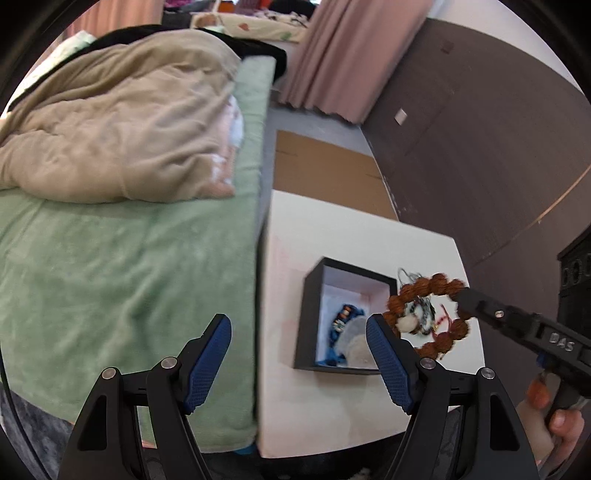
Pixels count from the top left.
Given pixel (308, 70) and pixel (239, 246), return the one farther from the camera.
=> Pixel (308, 70).
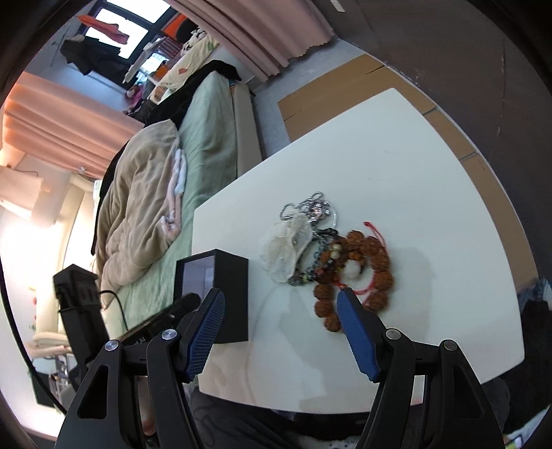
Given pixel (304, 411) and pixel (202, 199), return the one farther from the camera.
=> Pixel (202, 199).
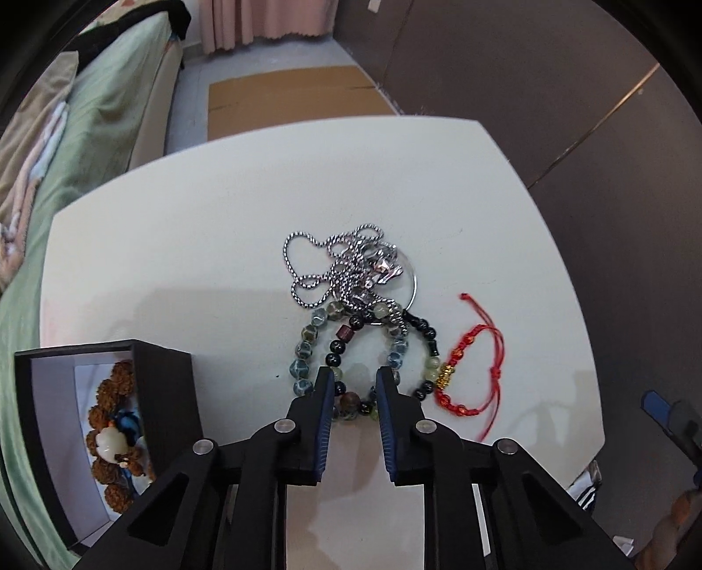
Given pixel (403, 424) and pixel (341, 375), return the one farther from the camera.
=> Pixel (341, 375).
